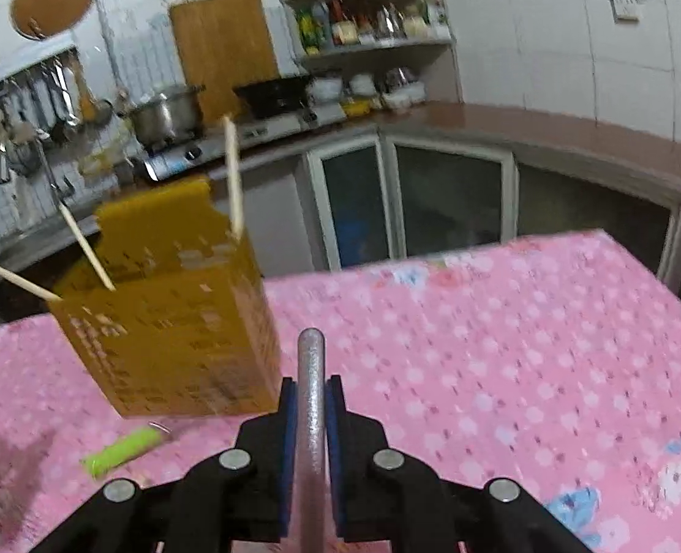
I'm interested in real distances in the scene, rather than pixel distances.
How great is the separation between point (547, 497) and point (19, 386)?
531mm

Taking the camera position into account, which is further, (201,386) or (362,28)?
(362,28)

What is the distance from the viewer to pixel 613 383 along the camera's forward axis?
9.29 inches

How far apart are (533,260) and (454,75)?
4.845ft

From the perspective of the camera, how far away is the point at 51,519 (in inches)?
7.09

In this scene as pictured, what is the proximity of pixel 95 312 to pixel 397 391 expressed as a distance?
229mm

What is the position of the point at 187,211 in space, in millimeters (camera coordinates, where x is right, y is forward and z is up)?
(-116, 268, 50)

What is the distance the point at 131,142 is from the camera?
129.0cm

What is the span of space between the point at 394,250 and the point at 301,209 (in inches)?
17.22

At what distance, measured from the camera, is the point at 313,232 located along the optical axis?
4.428 ft

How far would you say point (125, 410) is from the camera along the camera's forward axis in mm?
274

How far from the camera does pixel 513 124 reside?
1.029 meters

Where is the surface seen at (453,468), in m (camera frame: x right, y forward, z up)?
(0.074, 0.210, -0.121)

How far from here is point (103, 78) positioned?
3.691 feet

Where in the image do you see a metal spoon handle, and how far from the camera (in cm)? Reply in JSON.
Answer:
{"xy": [310, 437], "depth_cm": 11.0}

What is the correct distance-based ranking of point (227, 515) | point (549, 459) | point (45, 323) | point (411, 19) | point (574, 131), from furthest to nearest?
point (411, 19) > point (574, 131) > point (45, 323) > point (549, 459) > point (227, 515)

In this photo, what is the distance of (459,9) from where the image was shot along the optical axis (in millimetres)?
1297

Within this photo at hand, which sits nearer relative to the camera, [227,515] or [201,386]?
[227,515]
